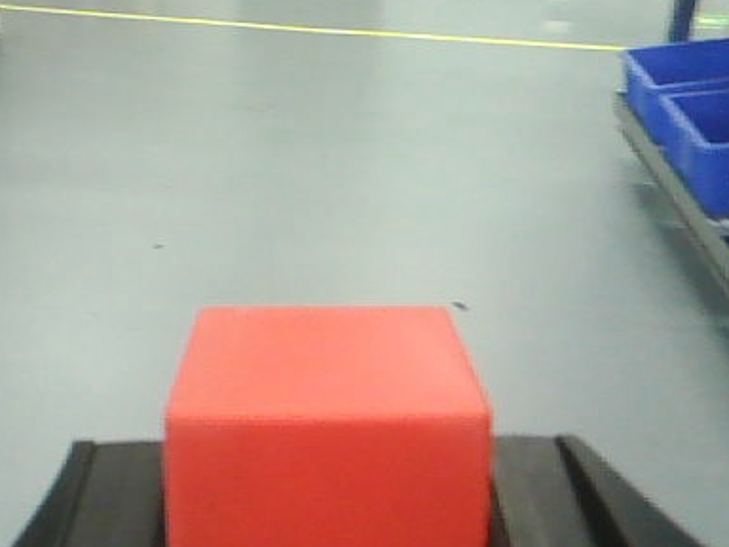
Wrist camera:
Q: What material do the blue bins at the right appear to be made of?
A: The blue bins appear to be made of plastic.
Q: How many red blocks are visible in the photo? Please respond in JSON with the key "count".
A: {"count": 1}
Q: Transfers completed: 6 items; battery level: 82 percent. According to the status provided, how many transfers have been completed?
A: 6 items
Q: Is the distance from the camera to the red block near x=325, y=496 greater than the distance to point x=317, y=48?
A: No.
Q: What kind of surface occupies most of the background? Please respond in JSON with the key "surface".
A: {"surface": "smooth grey floor"}
